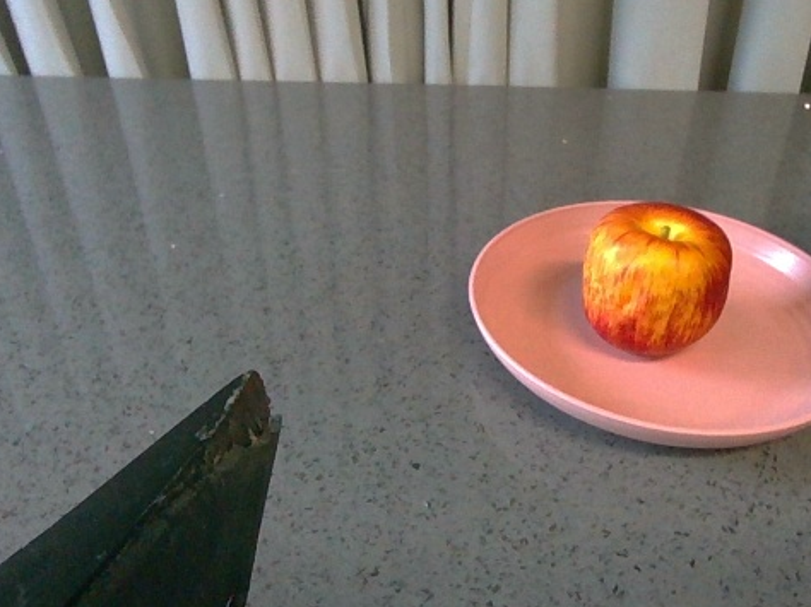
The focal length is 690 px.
Horizontal centring check: should the red-and-yellow apple move left or right, with the camera held still?
1: left
2: right
1
Quick one: in the image, is the red-and-yellow apple right of the shallow pink plate near (791, 365) or left of it?
1: right
2: left
2
Does moving the gripper forward 10 cm result in the fingertips passing the red-and-yellow apple?
1: No
2: Yes
1
